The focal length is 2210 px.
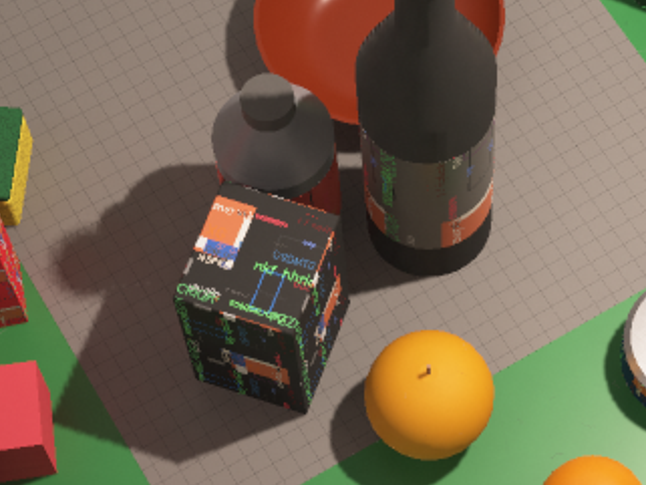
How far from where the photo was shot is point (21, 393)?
1257 millimetres

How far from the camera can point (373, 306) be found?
1.323 metres

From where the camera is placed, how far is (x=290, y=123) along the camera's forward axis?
1.232m

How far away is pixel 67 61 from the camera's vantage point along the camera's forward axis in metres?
1.406

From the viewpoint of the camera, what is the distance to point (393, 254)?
131.7 centimetres

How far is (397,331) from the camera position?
131.6 cm

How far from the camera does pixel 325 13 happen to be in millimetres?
1406

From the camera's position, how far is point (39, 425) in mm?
1249
